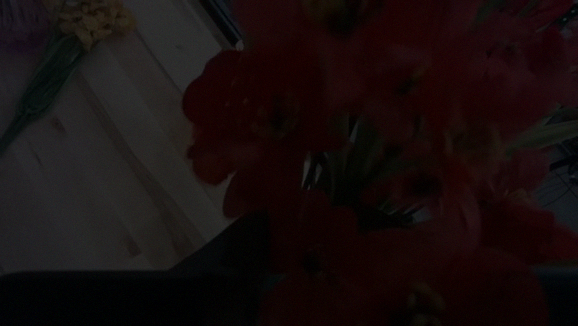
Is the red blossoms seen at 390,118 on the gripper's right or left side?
right
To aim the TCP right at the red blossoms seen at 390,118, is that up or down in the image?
up
